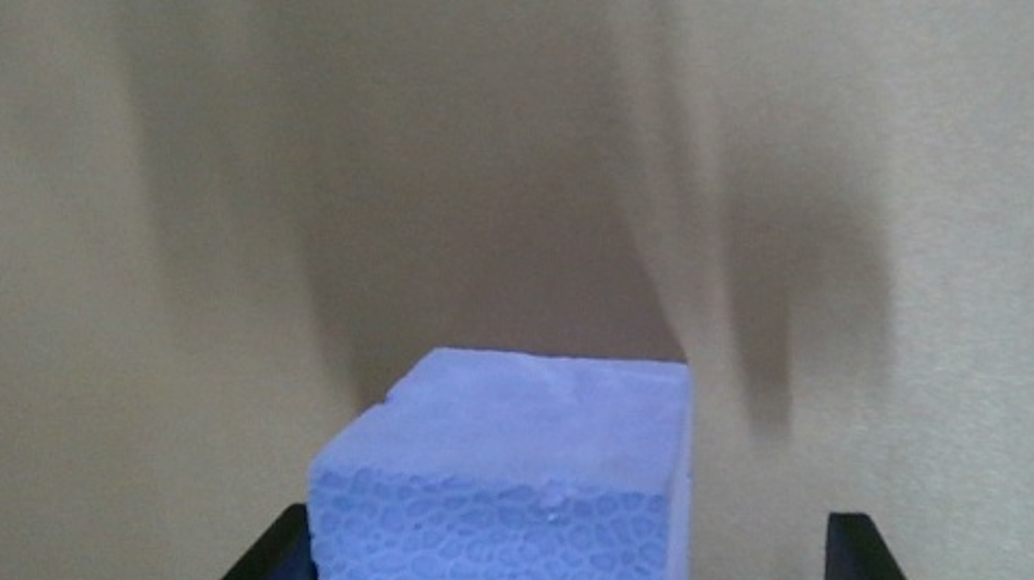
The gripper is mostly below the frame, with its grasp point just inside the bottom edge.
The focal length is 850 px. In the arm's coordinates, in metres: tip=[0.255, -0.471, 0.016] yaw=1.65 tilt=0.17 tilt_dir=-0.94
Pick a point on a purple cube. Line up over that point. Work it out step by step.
Purple cube: pixel (509, 557)
Going straight down, the gripper lands at: (581, 555)
Error right in the image ≈ -0.003 m
Error up in the image ≈ 0.021 m
Image right, in the arm's axes = (cos(yaw), sin(yaw)) = (cos(1.65), sin(1.65)) = (-0.079, 0.997)
Image up, in the arm's axes = (-sin(yaw), cos(yaw)) = (-0.997, -0.079)
Move = error right * image right + error up * image up = -0.003 * (-0.079, 0.997) + 0.021 * (-0.997, -0.079) = (-0.021, -0.005) m
New position = tip + move = (0.255, -0.471) + (-0.021, -0.005) = (0.234, -0.476) m
Distance to move = sqrt((-0.021)^2 + (-0.005)^2) = 0.022 m
Lined up before the move (within 0.02 m)? 0.022 >= 0.02, so no
